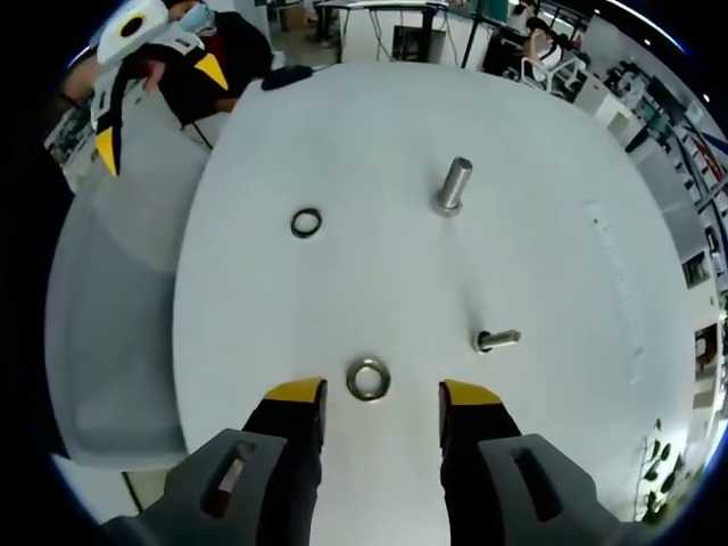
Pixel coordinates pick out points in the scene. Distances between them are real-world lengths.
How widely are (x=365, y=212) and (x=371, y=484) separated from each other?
25.6 cm

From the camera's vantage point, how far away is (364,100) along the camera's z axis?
31.5 cm

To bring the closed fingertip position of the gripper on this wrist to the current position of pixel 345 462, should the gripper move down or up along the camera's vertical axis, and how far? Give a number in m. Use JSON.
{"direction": "down", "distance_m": 0.091}

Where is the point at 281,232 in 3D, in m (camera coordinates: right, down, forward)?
(-0.091, -0.045, 0.227)

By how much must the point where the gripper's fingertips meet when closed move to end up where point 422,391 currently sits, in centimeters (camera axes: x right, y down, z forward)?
(3.7, 3.2, 5.4)

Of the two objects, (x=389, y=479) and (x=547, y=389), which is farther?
(x=547, y=389)

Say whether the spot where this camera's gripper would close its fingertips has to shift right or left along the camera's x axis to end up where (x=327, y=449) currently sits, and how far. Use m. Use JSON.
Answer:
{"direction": "left", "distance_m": 0.042}

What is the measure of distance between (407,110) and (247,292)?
338mm

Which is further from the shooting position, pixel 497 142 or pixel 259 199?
pixel 497 142

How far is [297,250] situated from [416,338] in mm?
135

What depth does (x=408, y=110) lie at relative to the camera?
1.005 ft

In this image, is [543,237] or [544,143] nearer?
[543,237]

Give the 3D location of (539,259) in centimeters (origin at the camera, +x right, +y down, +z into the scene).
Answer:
(18.7, -2.0, 22.4)

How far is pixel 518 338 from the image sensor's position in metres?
0.14

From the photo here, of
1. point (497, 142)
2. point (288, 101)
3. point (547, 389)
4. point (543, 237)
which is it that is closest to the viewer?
point (547, 389)

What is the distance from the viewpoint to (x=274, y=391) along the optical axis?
87mm

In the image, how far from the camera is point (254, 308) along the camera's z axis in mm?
200

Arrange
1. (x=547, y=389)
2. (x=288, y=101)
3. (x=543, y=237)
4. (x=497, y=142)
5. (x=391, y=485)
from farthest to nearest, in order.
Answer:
(x=288, y=101)
(x=497, y=142)
(x=543, y=237)
(x=547, y=389)
(x=391, y=485)

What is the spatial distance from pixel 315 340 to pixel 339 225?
111 mm

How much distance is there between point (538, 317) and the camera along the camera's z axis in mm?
201

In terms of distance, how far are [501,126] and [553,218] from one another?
0.19 meters

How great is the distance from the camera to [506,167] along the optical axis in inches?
10.67

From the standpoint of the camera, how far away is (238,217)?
0.765 feet

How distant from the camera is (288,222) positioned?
9.09 inches

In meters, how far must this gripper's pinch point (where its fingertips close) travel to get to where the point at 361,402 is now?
0.07

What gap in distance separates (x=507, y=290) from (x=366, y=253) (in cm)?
14.3

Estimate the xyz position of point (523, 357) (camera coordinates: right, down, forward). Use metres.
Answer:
(0.143, 0.076, 0.188)
